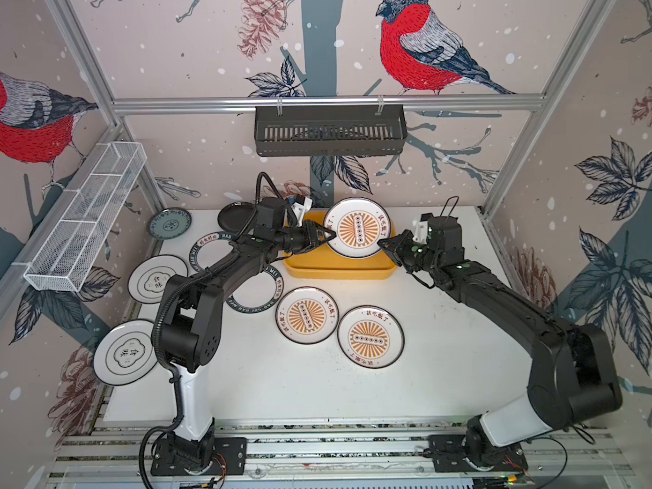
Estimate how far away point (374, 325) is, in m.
0.938
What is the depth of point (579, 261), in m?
0.829
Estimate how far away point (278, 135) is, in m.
0.943
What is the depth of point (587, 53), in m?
0.826
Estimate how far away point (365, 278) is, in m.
1.022
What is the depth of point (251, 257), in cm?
67.3
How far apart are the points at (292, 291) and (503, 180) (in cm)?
79.8
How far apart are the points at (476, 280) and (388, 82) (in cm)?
59.6
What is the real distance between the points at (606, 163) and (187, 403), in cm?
98.9
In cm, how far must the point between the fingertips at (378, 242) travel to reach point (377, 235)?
1.9
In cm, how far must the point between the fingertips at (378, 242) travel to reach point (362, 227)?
6.0
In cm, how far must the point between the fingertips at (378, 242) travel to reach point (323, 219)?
15.4
